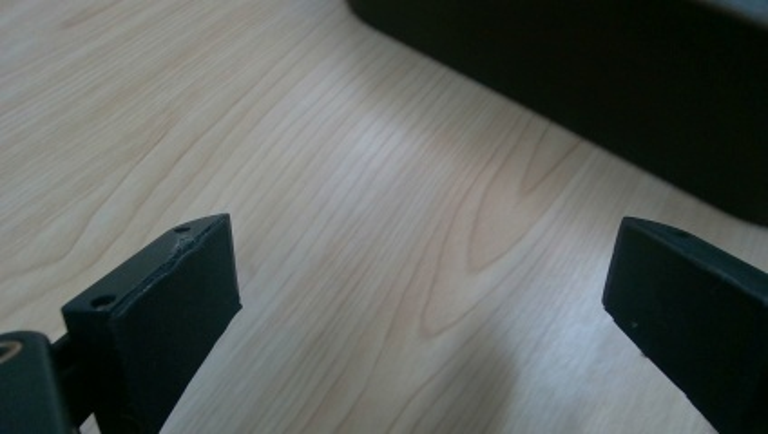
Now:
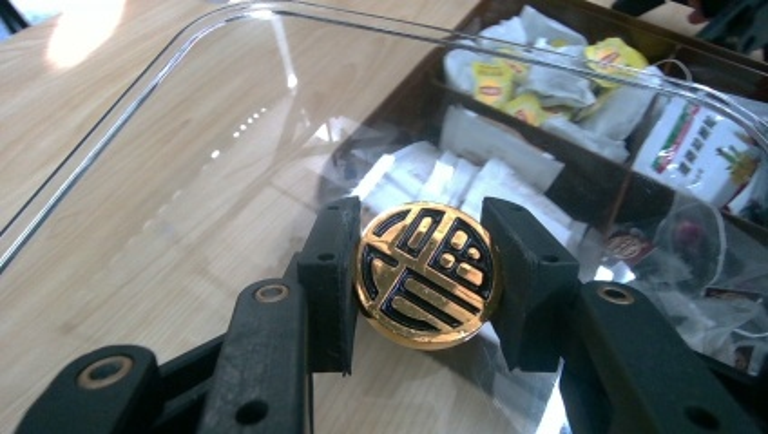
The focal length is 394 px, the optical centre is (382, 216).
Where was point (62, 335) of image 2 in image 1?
[56, 30]
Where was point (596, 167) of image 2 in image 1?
out of view
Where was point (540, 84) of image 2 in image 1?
out of view
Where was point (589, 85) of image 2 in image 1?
out of view
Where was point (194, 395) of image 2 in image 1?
on the gripper
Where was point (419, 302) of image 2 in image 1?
moved
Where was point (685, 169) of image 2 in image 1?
out of view
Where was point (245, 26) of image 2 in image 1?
out of view
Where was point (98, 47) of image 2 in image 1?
out of view
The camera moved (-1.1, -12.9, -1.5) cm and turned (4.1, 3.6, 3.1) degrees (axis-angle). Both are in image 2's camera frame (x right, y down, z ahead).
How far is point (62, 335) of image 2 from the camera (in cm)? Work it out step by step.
In image 1: (56, 30)
Lens distortion: small
Corrected for the turn = (56, 30) rotated by (-4.1, -3.6, -3.1) degrees = (13, 73)
Parallax in y = 73 − 335 = -262 px
Pixels from centre = 73 − 216 = -143 px
Depth = (focal length × move down − pixels from centre × move ahead) / parallax = (394 × (-12.9) − (-143) × (-1.5)) / (-262) = (-5082.6 − 214.5) / (-262) = -5297.1 / (-262) = 20.2 cm
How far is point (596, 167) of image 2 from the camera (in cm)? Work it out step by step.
In image 1: out of view, so can't triangulate
Estimated depth ≈ 20.8 cm
